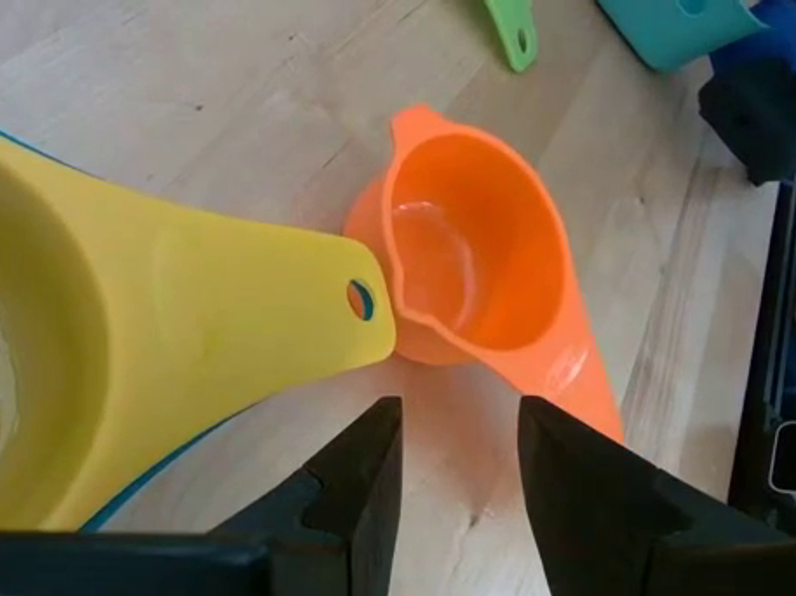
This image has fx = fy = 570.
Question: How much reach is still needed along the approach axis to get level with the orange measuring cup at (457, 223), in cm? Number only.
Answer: 10.4

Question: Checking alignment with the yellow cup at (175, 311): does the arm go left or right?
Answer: left

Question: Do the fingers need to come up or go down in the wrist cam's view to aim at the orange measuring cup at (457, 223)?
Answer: up

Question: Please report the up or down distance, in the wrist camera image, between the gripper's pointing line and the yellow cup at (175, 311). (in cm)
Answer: up 2.5

